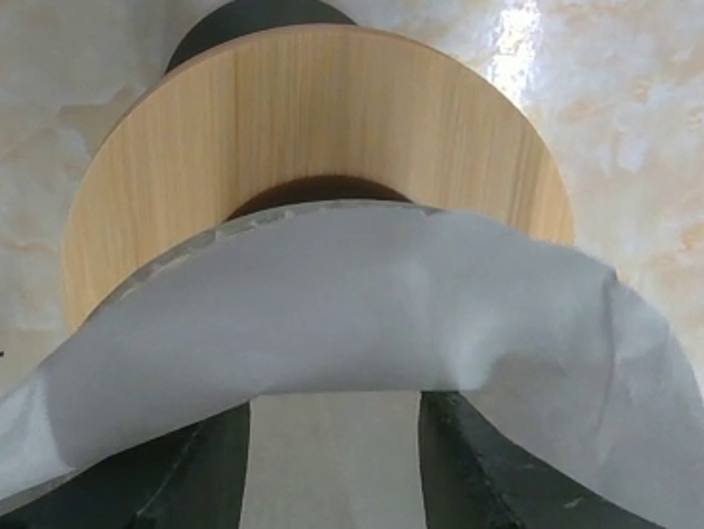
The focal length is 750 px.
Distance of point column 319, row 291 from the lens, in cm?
9.6 centimeters
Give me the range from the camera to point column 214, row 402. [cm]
10.0 centimeters
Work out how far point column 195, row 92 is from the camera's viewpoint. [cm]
15.0 centimeters
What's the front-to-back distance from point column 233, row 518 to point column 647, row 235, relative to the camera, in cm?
22.3 centimeters
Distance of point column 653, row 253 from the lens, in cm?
35.2 centimeters
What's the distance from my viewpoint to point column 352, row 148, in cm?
15.9 centimeters
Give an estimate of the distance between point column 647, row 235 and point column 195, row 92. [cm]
25.9 centimeters
